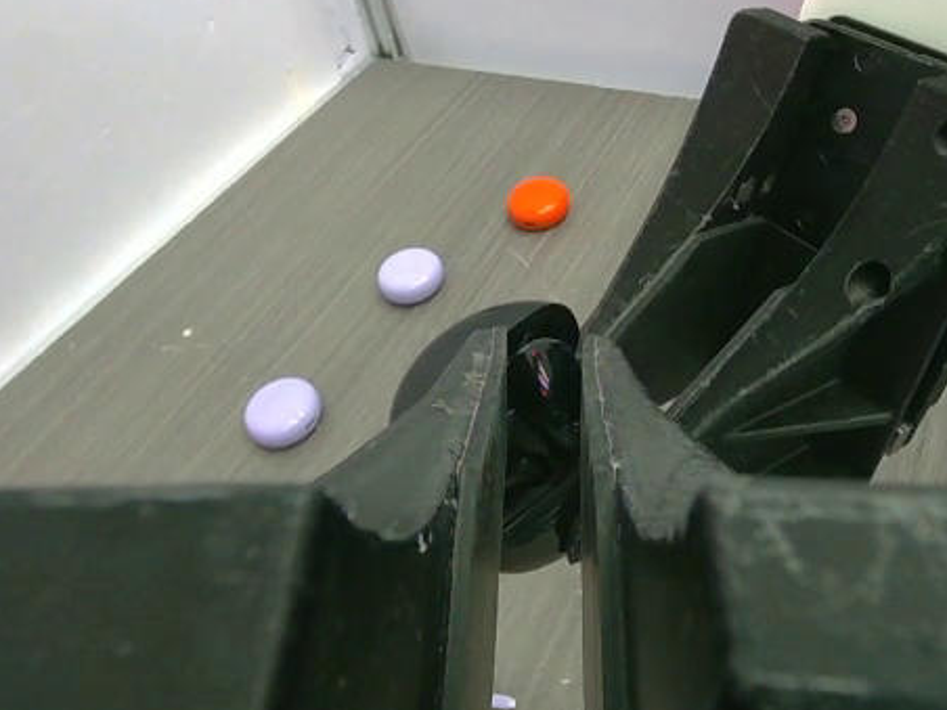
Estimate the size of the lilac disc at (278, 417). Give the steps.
Real size ≈ 4.8 cm
Opposite edges: (255, 441), (311, 385)
Size in pixels = √((311 − 255)² + (441 − 385)²) = 79 px
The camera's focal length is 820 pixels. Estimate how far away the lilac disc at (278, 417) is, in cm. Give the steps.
Distance = focal length × real size / size in pixels = 820 × 4.8 / 79 = 49.8 cm
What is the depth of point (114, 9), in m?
0.669
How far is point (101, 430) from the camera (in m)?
0.563
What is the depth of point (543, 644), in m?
0.408
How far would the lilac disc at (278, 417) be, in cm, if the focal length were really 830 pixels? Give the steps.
Distance = focal length × real size / size in pixels = 830 × 4.8 / 79 = 50.4 cm
